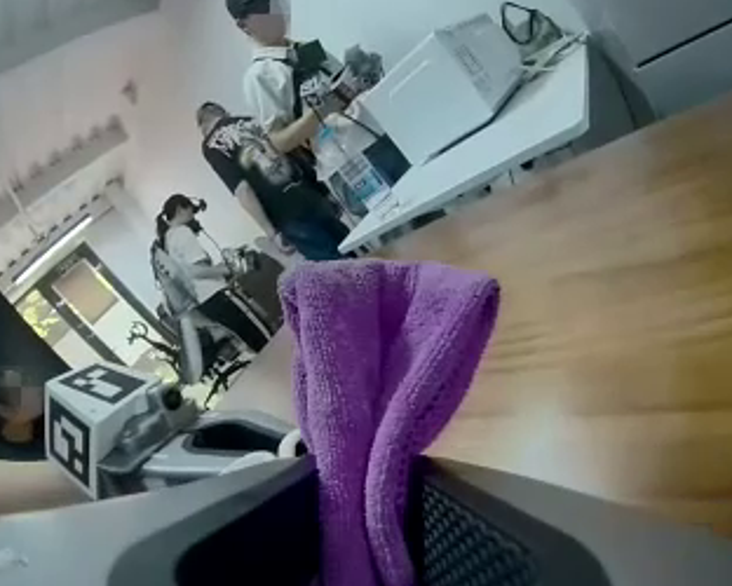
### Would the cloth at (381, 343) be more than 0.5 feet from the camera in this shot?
no

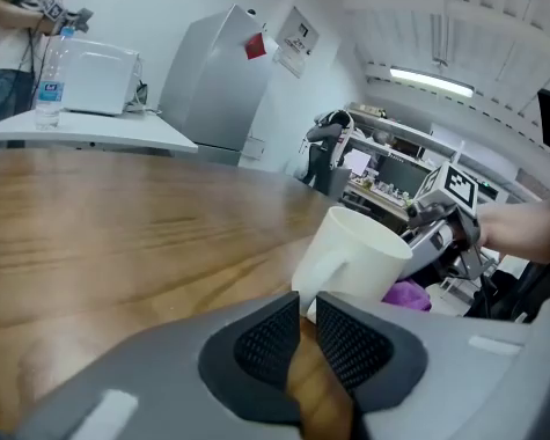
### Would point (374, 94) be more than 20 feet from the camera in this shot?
no

